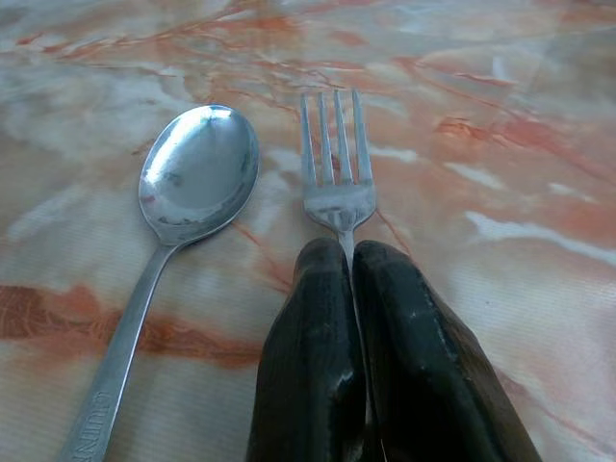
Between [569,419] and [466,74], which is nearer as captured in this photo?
[569,419]

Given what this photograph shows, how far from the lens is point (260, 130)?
169 millimetres

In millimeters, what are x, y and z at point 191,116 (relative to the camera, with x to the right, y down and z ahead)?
(-40, -39, 134)

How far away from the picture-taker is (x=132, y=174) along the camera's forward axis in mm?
149

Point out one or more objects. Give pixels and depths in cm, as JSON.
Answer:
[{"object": "fork", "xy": [340, 202], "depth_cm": 13.5}, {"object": "spoon", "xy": [183, 207], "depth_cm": 12.6}]

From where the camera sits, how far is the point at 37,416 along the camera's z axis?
8.9cm

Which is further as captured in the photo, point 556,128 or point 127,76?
point 127,76

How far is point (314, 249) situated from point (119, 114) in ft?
0.426

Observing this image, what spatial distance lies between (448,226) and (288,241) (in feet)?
0.178

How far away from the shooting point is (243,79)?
7.98 inches

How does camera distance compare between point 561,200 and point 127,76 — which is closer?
point 561,200

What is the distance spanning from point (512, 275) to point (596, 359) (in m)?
0.029

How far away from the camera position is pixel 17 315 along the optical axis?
0.108m

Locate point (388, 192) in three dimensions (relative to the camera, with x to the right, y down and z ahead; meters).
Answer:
(0.030, -0.013, 0.141)

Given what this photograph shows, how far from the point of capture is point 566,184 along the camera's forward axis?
14.7cm

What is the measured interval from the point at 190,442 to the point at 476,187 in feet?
0.408

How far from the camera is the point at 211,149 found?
13.1cm

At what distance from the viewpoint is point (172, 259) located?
0.120 meters
